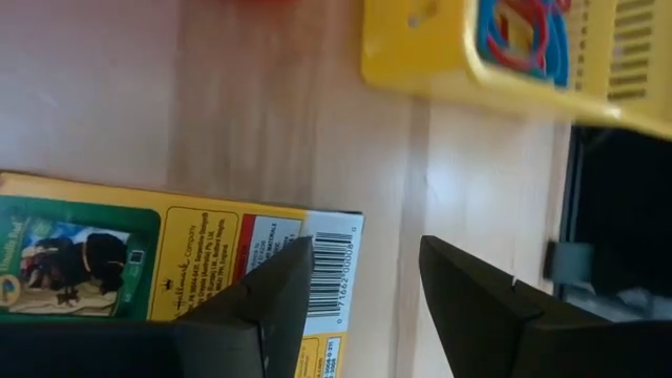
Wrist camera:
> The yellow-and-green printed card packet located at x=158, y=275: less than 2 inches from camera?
No
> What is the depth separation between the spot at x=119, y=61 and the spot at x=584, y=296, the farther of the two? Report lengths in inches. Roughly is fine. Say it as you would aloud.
Six inches
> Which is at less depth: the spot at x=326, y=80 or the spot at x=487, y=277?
The spot at x=487, y=277
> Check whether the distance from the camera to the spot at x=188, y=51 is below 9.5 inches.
Yes
